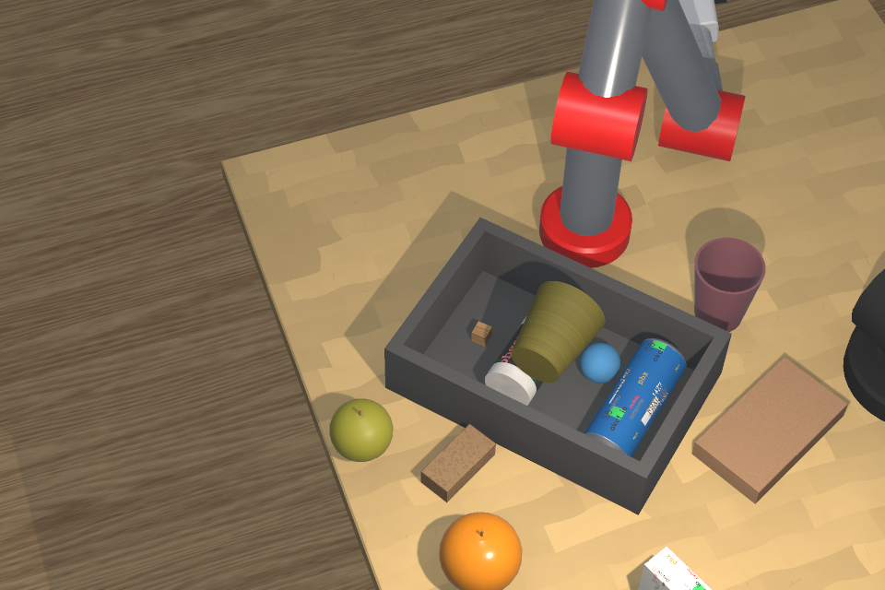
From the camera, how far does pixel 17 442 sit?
2861 millimetres

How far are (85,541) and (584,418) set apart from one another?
3.951ft

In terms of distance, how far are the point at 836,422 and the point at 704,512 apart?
18.2 centimetres

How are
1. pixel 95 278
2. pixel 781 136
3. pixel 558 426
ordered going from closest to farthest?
pixel 558 426
pixel 781 136
pixel 95 278

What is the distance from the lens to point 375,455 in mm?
1767

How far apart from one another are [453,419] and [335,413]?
12.9 cm

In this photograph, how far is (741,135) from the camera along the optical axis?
206.0 centimetres

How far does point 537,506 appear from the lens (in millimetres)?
1766

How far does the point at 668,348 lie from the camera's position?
70.72 inches

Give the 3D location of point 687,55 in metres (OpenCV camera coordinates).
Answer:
(0.263, -0.257, 1.867)

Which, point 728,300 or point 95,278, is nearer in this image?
point 728,300

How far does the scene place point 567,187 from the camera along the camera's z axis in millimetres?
1882

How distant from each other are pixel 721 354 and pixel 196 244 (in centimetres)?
150.2

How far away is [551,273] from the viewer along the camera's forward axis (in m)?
1.869

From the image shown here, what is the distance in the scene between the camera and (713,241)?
1856 millimetres

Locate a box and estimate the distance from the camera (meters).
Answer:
(769, 430), 1.792 meters

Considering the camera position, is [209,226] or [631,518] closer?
[631,518]

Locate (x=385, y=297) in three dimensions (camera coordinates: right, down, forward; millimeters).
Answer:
(-62, 3, 1916)
